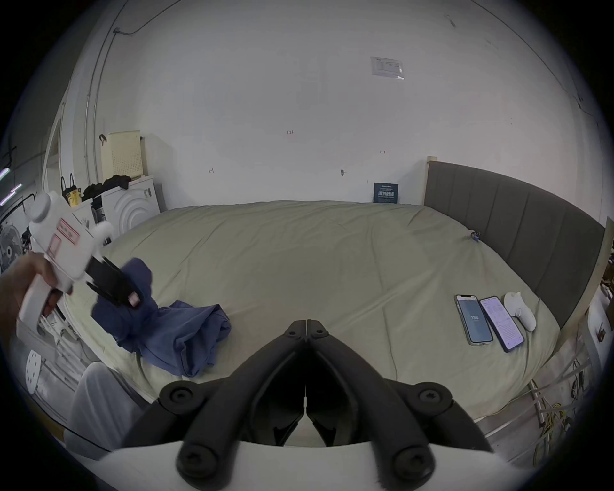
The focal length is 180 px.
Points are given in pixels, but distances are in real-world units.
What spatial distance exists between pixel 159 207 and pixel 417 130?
2.177m

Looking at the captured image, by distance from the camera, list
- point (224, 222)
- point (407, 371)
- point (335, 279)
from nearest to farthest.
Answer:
point (407, 371)
point (335, 279)
point (224, 222)

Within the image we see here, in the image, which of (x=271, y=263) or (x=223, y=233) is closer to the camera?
(x=271, y=263)

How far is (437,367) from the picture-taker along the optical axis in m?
0.210

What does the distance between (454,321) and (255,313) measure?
43.2 centimetres

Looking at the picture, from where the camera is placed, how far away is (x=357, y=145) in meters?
1.047

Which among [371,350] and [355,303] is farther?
[355,303]

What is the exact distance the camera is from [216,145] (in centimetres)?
112.1

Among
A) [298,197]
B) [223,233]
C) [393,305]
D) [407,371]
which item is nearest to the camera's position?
[407,371]

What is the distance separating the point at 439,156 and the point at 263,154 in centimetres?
126.4

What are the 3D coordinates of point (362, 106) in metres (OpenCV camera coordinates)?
(0.357, -0.903, 0.915)

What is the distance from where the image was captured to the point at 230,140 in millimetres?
1101

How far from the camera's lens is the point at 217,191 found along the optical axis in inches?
50.81

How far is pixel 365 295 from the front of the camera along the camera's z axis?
15.21 inches

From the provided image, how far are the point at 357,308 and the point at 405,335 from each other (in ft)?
0.371

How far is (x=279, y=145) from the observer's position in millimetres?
1099

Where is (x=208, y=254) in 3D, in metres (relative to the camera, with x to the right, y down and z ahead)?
(-0.337, 0.032, 0.561)

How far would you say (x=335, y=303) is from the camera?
0.372 meters

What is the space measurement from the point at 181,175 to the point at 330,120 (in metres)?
1.276

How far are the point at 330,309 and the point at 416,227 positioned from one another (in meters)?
0.564

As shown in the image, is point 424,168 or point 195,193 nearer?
point 424,168

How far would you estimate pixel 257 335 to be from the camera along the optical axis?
0.306m

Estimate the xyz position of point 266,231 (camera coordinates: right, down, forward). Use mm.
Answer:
(-163, -57, 711)
